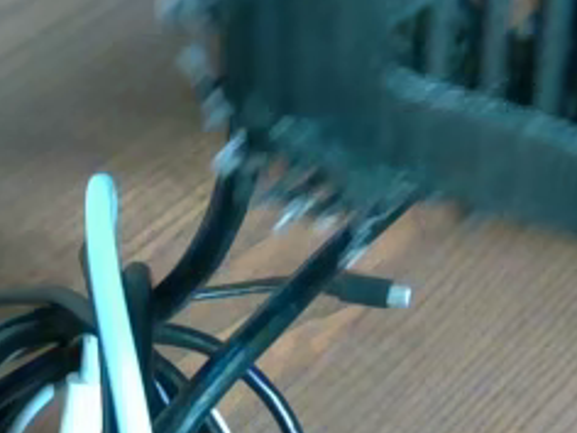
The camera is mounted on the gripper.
Query: How far is it from the spot at (233, 282) over to the spot at (240, 240)? (in cm)
Result: My estimate is 2.1 centimetres.
Query: From where the camera sits, does the spot at (539, 402) lie nearer than the spot at (433, 25)?
Result: Nope
Query: Measure the straight-line distance from the spot at (433, 25) to the spot at (101, 8). (in cm)
Result: Roughly 36.7 centimetres.
